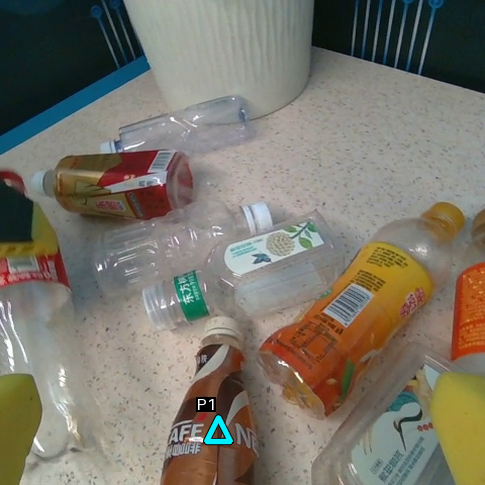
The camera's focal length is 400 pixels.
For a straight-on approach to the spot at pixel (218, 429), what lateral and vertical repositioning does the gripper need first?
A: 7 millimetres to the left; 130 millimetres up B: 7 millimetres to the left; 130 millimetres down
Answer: B
